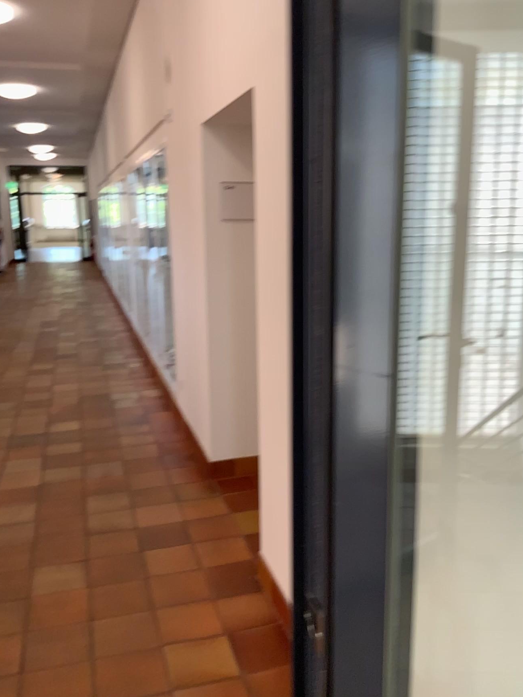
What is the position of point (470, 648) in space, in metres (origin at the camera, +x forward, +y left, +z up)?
(1.34, -0.43, -0.62)

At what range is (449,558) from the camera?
1.37m

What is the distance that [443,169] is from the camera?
3.81 ft

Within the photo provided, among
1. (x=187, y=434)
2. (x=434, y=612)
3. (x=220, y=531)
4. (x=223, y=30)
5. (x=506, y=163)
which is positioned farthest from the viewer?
(x=187, y=434)

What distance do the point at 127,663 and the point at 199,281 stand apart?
81.7 inches

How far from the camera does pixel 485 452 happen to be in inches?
47.0

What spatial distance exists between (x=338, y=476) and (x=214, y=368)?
3239 mm

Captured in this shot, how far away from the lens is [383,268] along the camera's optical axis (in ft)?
1.99

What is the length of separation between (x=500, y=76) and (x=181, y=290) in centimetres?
317

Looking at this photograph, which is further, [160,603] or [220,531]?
[220,531]

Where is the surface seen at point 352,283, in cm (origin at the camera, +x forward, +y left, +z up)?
(64, -9, 6)

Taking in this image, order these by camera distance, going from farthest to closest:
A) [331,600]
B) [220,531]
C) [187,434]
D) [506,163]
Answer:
[187,434], [220,531], [506,163], [331,600]

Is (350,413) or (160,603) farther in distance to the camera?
(160,603)

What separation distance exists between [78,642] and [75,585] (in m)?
0.42

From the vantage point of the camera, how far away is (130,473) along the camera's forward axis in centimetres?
405

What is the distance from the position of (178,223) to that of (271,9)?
2.04 metres

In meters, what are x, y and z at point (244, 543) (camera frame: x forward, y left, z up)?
(3.22, 0.08, -0.96)

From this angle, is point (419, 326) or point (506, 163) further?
point (419, 326)

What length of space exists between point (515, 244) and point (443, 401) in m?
0.30

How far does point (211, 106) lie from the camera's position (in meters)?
2.94

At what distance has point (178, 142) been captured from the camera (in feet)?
12.5

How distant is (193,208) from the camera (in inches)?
147

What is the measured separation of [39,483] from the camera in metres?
3.98
